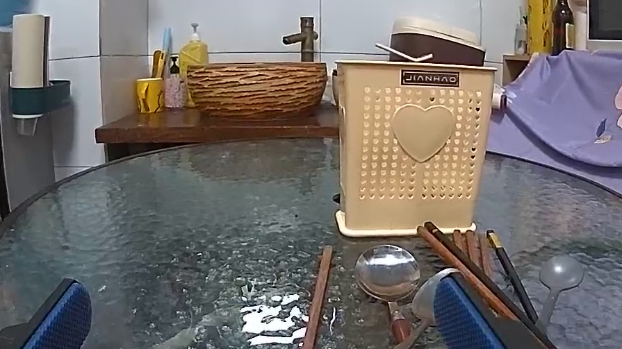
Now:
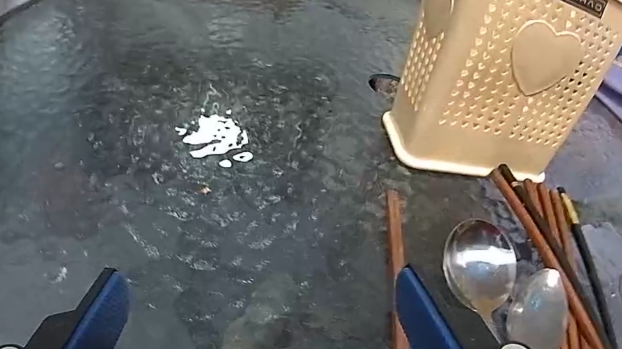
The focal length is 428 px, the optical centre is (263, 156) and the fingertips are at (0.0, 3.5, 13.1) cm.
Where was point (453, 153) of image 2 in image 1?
[384, 221]
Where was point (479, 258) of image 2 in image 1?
[376, 262]
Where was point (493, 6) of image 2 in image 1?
[367, 106]
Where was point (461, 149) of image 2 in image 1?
[388, 217]
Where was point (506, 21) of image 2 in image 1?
[381, 112]
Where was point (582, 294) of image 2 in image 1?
[486, 280]
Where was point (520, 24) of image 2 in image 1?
[392, 112]
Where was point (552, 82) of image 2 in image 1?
[439, 146]
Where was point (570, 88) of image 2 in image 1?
[459, 147]
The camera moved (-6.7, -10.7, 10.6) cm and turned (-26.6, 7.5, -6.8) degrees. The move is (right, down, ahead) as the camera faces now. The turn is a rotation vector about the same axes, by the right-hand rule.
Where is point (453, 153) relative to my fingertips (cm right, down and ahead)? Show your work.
In image 1: (384, 221)
Lens distortion: large, but it has little effect on this depth
With the camera's turn undone = (384, 221) rotated by (26.6, -7.5, 6.8) degrees = (331, 29)
Disparity in y = 29 - 153 = -124 px
Pixels from centre = 29 - 156 = -127 px
Depth = (focal length * move down - pixels from centre * move ahead) / disparity = (428 * (-10.7) - (-127) * 10.6) / (-124) = (-4579.6 - (-1346.2)) / (-124) = -3233.4 / (-124) = 26.1 cm
Right of the camera: about 12.4 cm
Down from the camera: about -0.2 cm
From the fingertips = (right, down, depth) - fingertips = (12.4, -0.2, 26.1) - (0.0, 3.5, 13.1) = (12.4, -3.7, 13.0) cm
Between the fingers? no
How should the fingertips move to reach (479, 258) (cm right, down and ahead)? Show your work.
In image 1: (376, 262)
Lens distortion: large, but it has little effect on this depth
With the camera's turn undone = (376, 262) rotated by (26.6, -7.5, 6.8) degrees = (315, 69)
Disparity in y = 69 - 258 = -189 px
Pixels from centre = 69 - 156 = -87 px
Depth = (focal length * move down - pixels from centre * move ahead) / disparity = (428 * (-10.7) - (-87) * 10.6) / (-189) = (-4579.6 - (-922.2)) / (-189) = -3657.4 / (-189) = 19.4 cm
Right of the camera: about 11.0 cm
Down from the camera: about 5.2 cm
From the fingertips = (right, down, depth) - fingertips = (11.0, 5.2, 19.4) - (0.0, 3.5, 13.1) = (11.0, 1.7, 6.3) cm
Between the fingers? no
